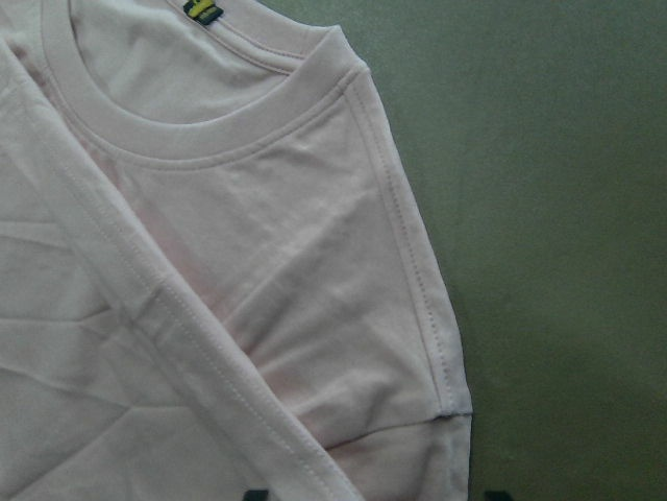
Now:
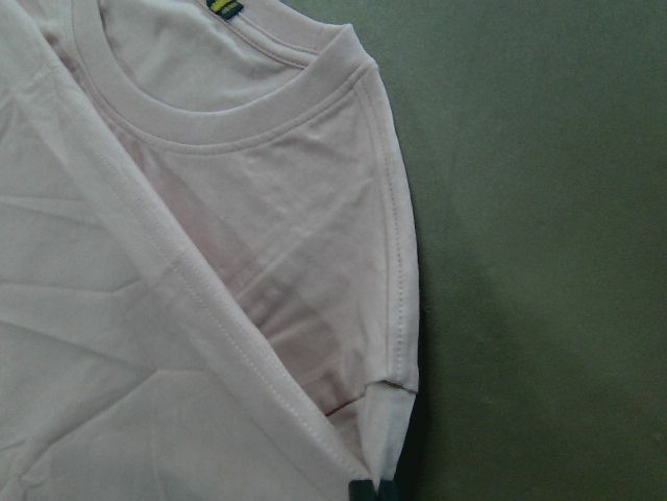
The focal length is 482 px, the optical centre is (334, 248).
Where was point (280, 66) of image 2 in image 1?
[264, 72]
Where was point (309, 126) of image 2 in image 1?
[296, 136]
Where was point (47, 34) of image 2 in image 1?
[14, 47]
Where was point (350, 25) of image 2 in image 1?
[338, 26]
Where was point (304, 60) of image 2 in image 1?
[290, 65]
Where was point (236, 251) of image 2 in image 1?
[219, 273]
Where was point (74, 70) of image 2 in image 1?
[44, 84]
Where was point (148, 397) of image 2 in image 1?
[123, 439]
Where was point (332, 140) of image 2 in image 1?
[322, 150]
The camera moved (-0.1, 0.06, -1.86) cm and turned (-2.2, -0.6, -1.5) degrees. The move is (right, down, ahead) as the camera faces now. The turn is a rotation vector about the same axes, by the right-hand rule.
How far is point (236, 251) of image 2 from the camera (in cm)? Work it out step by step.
Same point in image 1: (219, 273)
Lens distortion: small
Without the rotation = (219, 273) rotated by (2.2, 0.6, 1.5) degrees = (224, 251)
Shift in x = 224 - 236 = -12 px
Pixels from centre = 224 - 334 = -110 px
Depth = (focal length × move right - pixels from centre × move ahead) / shift = (482 × (-0.1) - (-110) × (-1.86)) / (-12) = (-48.2 - 204.6) / (-12) = -252.8 / (-12) = 21.1 cm
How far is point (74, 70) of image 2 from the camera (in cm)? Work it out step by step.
Same point in image 1: (44, 84)
Lens distortion: small
Without the rotation = (44, 84) rotated by (2.2, 0.6, 1.5) degrees = (51, 57)
Shift in x = 51 - 74 = -23 px
Pixels from centre = 51 - 334 = -283 px
Depth = (focal length × move right - pixels from centre × move ahead) / shift = (482 × (-0.1) - (-283) × (-1.86)) / (-23) = (-48.2 - 526.38) / (-23) = -574.58 / (-23) = 25.0 cm
